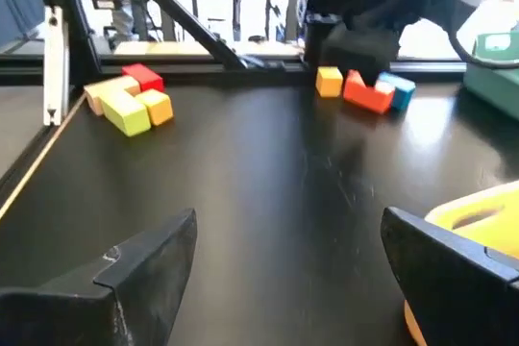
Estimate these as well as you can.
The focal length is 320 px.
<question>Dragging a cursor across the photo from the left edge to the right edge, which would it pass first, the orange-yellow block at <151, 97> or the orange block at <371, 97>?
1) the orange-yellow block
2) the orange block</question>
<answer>1</answer>
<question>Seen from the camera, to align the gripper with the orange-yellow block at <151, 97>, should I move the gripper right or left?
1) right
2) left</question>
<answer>2</answer>
